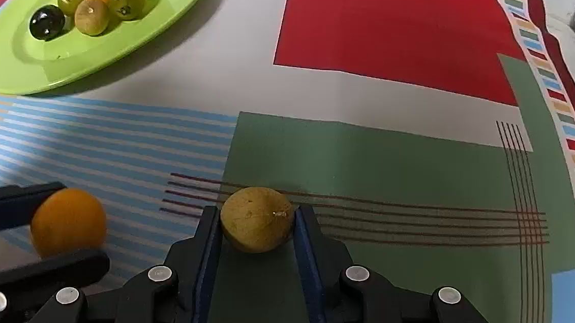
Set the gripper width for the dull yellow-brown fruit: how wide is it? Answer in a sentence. The physical width of the dull yellow-brown fruit comes out to 2.7 centimeters.
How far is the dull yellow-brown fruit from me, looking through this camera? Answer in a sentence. The distance between the lens and the dull yellow-brown fruit is 10.6 centimeters.
